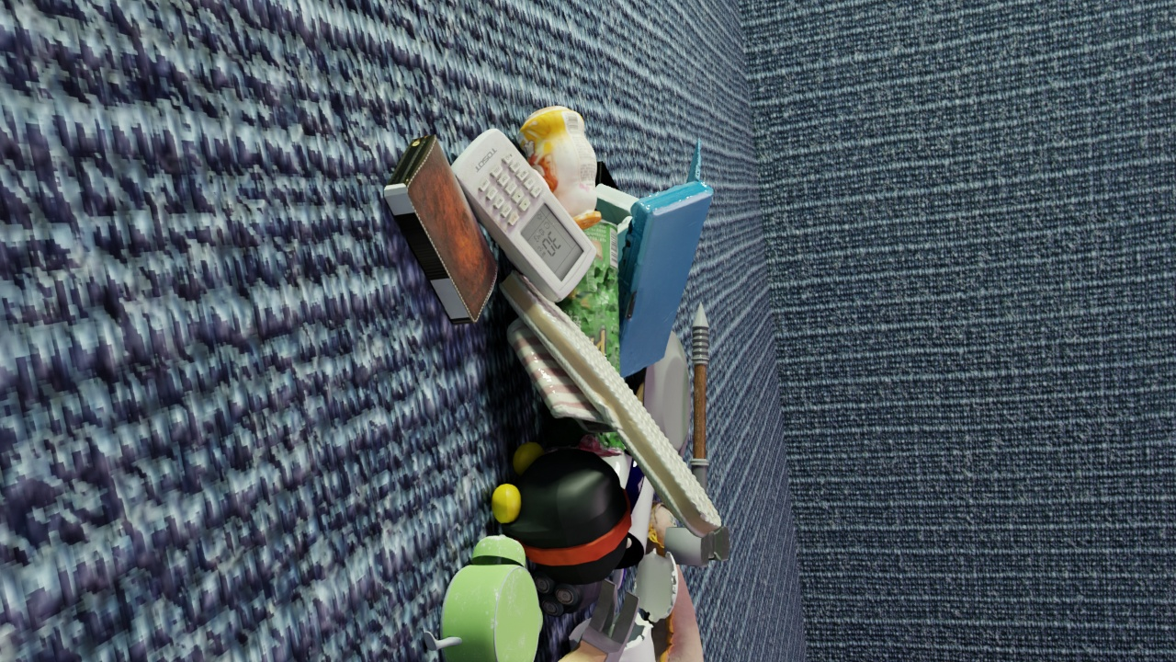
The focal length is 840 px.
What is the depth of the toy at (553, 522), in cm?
67.7
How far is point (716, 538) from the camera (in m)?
1.018
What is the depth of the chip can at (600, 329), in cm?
78.7
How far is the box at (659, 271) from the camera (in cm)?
89.3
